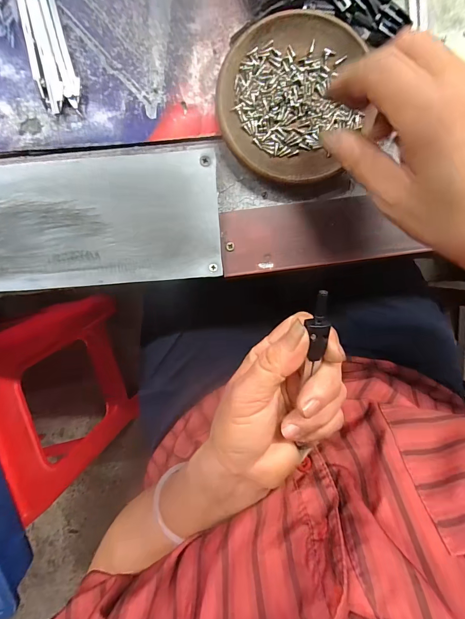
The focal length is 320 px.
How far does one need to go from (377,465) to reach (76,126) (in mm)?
335

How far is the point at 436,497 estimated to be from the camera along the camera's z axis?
203 mm

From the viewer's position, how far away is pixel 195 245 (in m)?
0.248

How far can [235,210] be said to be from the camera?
0.255m

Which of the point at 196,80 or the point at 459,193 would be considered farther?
the point at 196,80

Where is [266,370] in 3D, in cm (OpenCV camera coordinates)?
(2.0, 3.6, 18.7)

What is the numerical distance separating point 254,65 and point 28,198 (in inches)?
7.63

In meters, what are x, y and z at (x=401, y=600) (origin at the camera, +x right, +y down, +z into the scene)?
(0.083, 0.142, 0.158)

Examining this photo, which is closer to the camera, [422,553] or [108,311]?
[422,553]

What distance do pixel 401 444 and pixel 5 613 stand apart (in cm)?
50.4

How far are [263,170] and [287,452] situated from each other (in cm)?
19.9

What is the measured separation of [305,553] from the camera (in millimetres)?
212

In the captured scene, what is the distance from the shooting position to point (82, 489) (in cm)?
95.1

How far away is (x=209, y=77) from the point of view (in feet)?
0.787

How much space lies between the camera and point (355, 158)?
0.185 m

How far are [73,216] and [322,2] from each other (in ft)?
0.774

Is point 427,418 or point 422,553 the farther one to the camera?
point 427,418

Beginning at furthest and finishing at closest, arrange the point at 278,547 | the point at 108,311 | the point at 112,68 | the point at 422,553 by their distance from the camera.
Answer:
the point at 108,311 → the point at 112,68 → the point at 278,547 → the point at 422,553

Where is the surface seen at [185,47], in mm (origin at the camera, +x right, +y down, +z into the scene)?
(-34, -192, 236)

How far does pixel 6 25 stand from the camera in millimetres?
234

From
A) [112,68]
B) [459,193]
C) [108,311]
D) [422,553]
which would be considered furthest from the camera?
[108,311]

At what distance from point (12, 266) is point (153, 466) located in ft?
0.862

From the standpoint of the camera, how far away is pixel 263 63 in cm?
23.3
